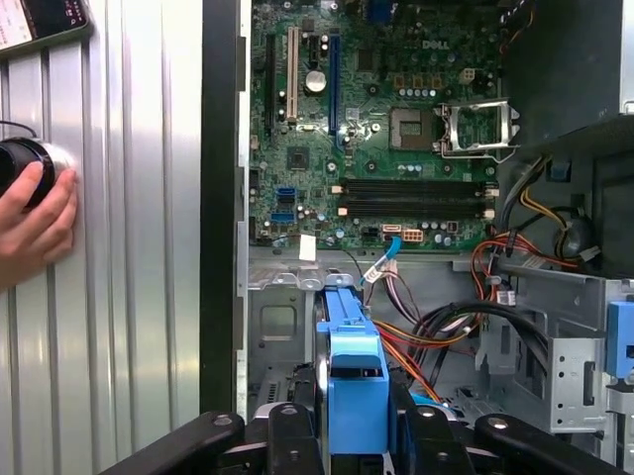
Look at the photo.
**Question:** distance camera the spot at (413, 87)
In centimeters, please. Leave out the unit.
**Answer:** 38.3

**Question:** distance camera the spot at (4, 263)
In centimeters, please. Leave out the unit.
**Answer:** 35.1

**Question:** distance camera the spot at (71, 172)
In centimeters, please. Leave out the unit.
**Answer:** 38.2

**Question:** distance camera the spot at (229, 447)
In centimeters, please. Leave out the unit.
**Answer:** 10.0

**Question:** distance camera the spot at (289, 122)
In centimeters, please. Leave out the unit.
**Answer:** 37.8

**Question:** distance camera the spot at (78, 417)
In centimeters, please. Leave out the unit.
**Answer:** 39.5

